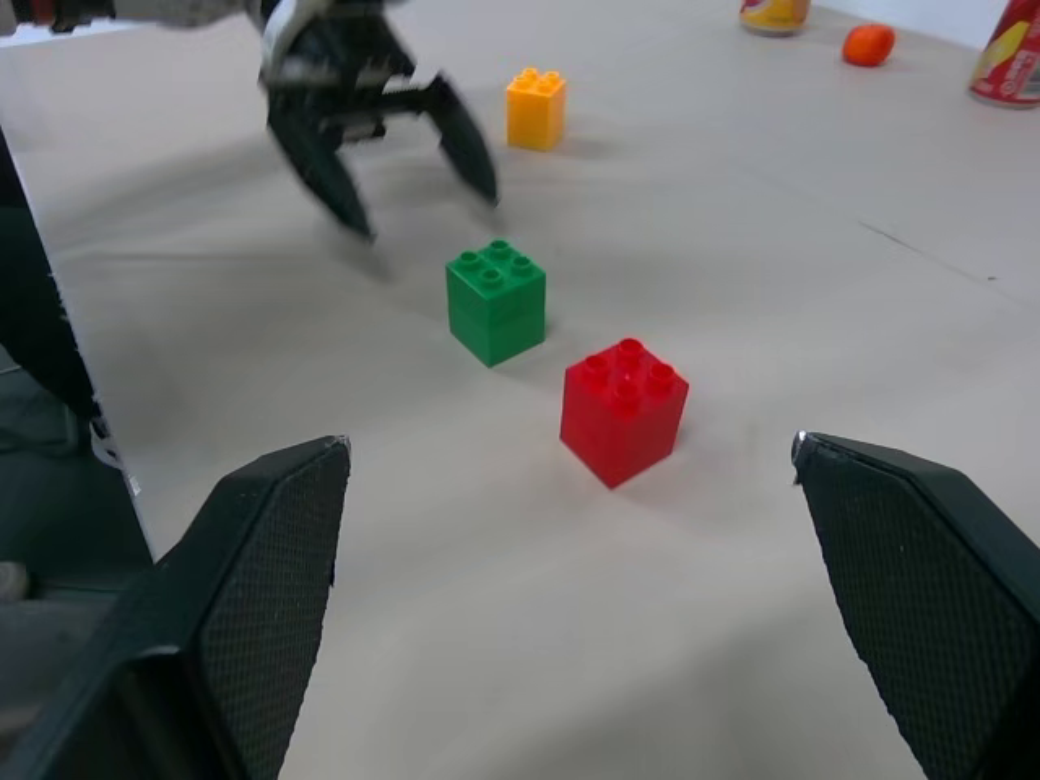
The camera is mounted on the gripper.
Prompt: Is the yellow cube @ (537, 108) small enough across to fit a 3in opening?
Response: yes

